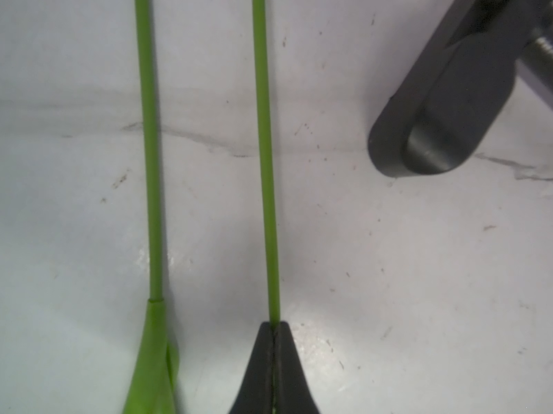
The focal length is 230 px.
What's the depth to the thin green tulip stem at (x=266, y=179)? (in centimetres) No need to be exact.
Looks like 10 centimetres.
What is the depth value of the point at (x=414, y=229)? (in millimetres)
Maybe 109 millimetres.
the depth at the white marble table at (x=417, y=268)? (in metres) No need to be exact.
Depth: 0.11 metres.
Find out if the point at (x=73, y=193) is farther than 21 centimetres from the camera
no
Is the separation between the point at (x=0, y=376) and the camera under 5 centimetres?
no
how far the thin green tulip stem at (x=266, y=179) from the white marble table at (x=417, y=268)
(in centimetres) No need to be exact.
Just about 8 centimetres.
